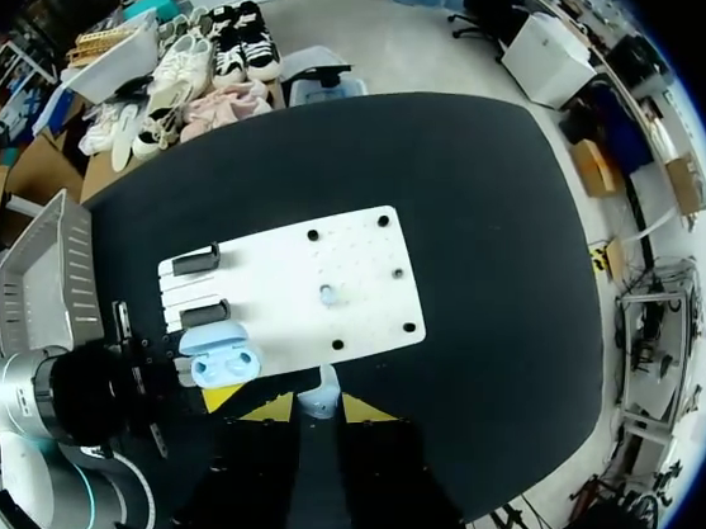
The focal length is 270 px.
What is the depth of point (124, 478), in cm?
29.0
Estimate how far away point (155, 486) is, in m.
0.287
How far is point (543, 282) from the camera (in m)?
0.285
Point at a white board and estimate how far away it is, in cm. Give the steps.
Location: (271, 274)
Opposite edges: (274, 230), (306, 368)
Size in the image = √((306 − 274)² + (368 − 230)²) = 142 px
Real size ≈ 15.7 cm
Depth = focal length × real size / size in the image = 270 × 15.7 / 142 = 29.9 cm
